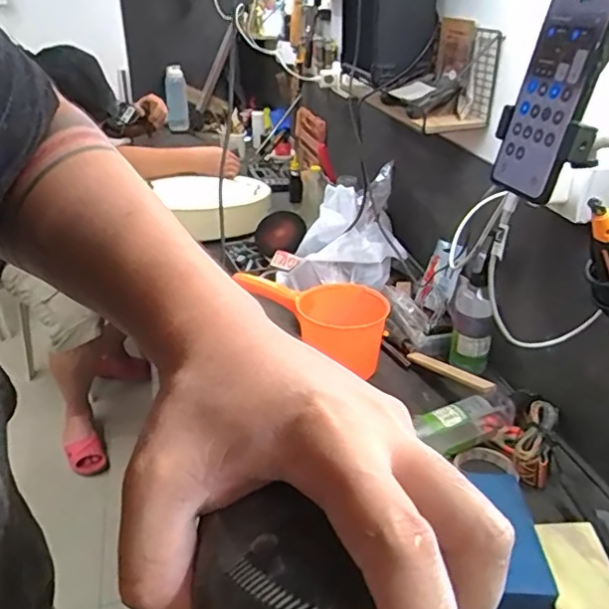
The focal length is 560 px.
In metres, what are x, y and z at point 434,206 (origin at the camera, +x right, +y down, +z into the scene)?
(0.270, -0.204, 1.170)

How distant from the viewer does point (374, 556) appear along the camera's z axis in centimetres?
15.6

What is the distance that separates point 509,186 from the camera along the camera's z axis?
1.640 feet

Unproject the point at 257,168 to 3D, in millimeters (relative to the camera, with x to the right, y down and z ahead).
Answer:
(-171, -490, 2019)

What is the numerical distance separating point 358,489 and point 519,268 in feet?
2.487

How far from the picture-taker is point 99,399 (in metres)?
2.017

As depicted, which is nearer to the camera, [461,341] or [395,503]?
[395,503]

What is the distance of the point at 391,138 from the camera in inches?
49.99

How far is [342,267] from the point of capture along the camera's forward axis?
1.154 meters

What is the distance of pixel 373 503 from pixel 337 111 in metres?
1.525

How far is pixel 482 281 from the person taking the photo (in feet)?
2.949

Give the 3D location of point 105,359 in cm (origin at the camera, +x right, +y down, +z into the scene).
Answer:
(-76.8, 21.4, 216.6)

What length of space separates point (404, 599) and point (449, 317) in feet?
3.096

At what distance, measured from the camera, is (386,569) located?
15.2cm

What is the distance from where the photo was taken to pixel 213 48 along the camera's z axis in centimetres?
249.7

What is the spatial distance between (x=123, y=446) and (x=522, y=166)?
5.646ft

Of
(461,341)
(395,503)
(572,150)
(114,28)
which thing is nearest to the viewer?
(395,503)

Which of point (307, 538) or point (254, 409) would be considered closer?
point (307, 538)

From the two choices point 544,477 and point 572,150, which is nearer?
point 572,150

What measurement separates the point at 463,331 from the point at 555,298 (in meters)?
0.168

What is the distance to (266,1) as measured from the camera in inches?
84.91

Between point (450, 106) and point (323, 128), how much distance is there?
83.3 cm

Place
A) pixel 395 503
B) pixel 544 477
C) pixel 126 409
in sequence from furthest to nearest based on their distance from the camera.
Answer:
pixel 126 409 > pixel 544 477 > pixel 395 503
